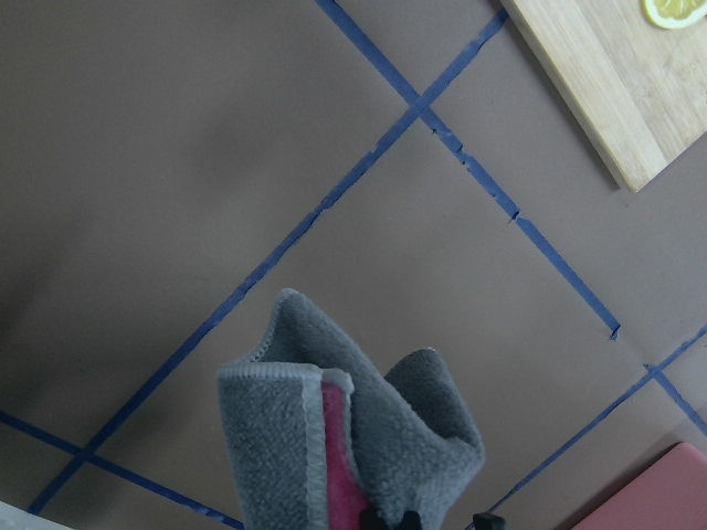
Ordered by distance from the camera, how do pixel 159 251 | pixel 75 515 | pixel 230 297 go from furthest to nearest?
1. pixel 75 515
2. pixel 230 297
3. pixel 159 251

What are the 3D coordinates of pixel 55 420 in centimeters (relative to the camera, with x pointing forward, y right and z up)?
(41.4, -24.1, -12.3)

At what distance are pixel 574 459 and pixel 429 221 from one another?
1.163 feet

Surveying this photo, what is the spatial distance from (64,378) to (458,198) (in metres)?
0.340

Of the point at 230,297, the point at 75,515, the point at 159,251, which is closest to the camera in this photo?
the point at 159,251

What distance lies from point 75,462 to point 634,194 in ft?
1.737

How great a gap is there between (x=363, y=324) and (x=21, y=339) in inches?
10.30

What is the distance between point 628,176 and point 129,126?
1.235ft

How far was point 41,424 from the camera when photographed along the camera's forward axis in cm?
41.3

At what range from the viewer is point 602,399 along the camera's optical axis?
542 mm

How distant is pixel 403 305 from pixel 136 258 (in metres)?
0.214

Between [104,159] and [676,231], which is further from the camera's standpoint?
[676,231]

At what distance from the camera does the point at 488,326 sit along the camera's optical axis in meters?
0.468

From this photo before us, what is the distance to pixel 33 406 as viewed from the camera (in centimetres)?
40.5

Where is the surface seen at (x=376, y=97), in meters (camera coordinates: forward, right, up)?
(0.360, 0.015, 0.120)

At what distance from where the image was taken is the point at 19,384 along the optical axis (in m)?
0.394

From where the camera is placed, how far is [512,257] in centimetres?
44.1

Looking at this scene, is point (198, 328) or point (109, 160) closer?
point (109, 160)

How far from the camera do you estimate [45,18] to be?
11.82 inches

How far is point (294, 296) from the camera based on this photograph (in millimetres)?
250

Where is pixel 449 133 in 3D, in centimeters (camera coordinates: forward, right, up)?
(38.3, 7.1, 10.1)

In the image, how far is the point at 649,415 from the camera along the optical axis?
22.45 inches

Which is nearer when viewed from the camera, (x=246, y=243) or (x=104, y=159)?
(x=104, y=159)
